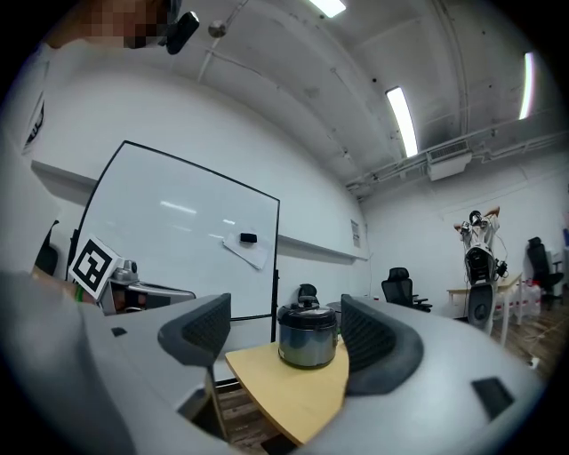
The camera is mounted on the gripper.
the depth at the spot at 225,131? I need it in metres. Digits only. 1.091
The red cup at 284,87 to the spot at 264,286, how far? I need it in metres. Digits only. No red cup in this image
